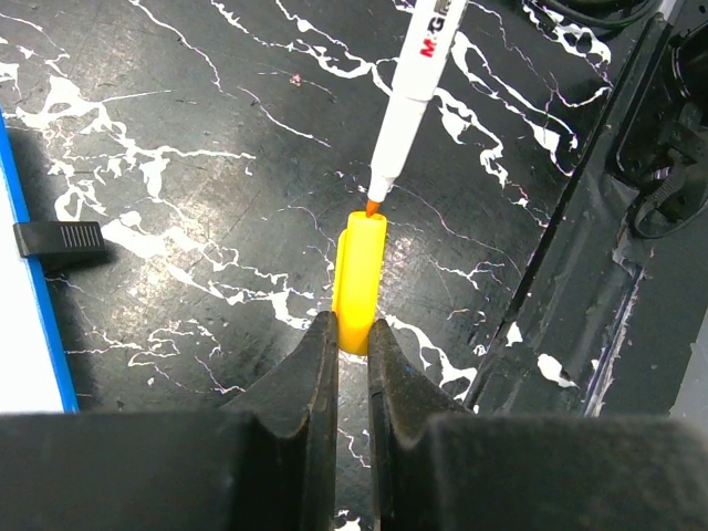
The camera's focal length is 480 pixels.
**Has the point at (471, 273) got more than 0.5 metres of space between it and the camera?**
No.

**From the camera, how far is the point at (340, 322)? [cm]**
14 centimetres.

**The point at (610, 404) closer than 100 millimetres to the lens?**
No.

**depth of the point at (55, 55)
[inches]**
9 inches.

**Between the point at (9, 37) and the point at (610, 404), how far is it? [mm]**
357 millimetres.

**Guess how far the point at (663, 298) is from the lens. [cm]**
29 centimetres.

